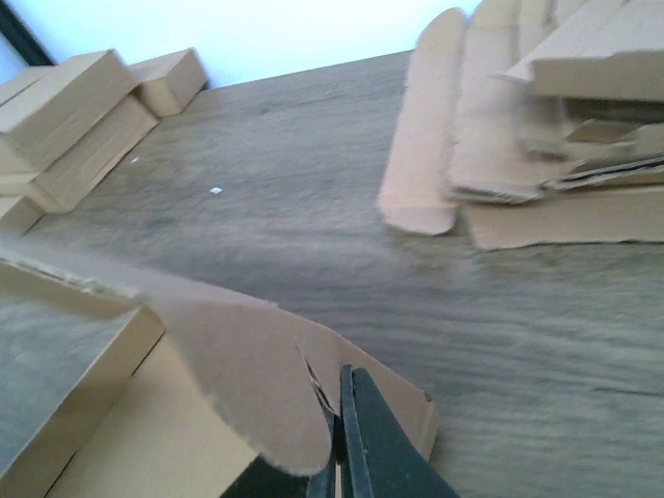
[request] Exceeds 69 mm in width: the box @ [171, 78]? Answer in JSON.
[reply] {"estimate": true}
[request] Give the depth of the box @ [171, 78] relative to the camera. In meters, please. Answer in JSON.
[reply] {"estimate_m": 0.554}
